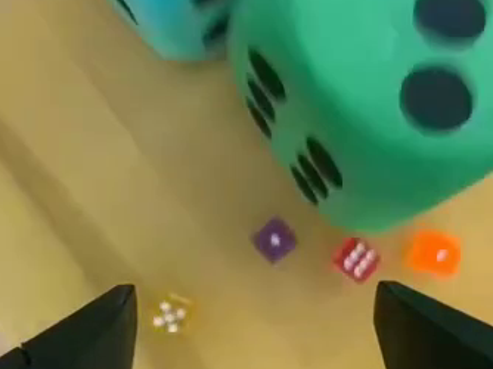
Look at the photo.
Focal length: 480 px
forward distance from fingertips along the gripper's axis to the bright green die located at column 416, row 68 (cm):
1.9
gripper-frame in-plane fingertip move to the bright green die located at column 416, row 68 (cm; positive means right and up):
(+3.3, +5.2)
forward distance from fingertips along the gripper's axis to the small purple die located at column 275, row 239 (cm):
7.8
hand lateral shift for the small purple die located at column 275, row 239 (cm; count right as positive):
+1.0
